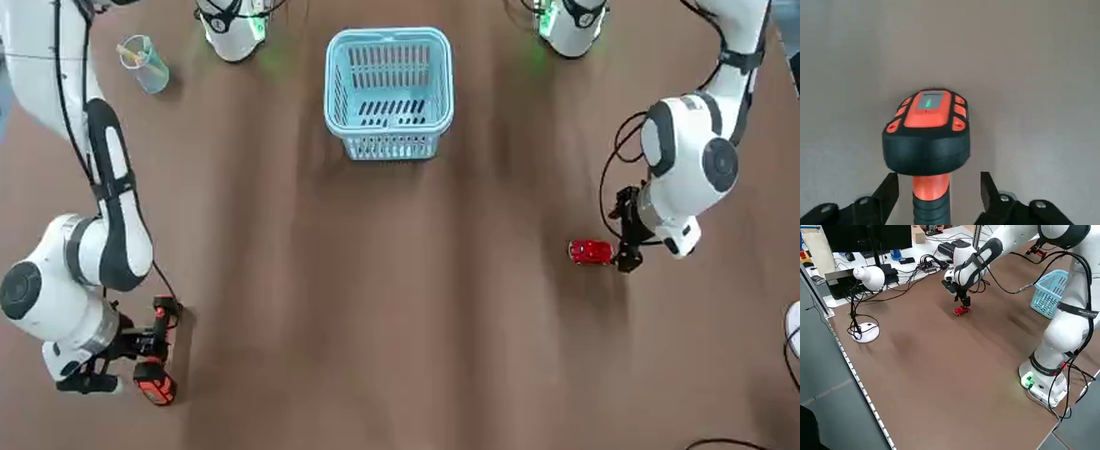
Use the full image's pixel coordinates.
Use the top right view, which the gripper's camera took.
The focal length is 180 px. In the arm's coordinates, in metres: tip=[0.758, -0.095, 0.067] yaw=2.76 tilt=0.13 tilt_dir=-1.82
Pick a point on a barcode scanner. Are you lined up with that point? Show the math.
Barcode scanner: pixel (927, 136)
Going straight down, the gripper lands at: (940, 176)
Error right in the image ≈ -0.006 m
Error up in the image ≈ 0.039 m
Image right, in the arm's axes = (cos(yaw), sin(yaw)) = (cos(2.76), sin(2.76)) = (-0.928, 0.372)
Image up, in the arm's axes = (-sin(yaw), cos(yaw)) = (-0.372, -0.928)
Move = error right × image right + error up × image up = -0.006 × (-0.928, 0.372) + 0.039 × (-0.372, -0.928) = (-0.009, -0.038) m
Goal = tip + move = (0.758, -0.095) + (-0.009, -0.038) = (0.749, -0.133) m
Length of the move = √((-0.009)² + (-0.038)²) = 0.039 m
Lined up (within 0.02 m)? 0.039 ≥ 0.02, so no
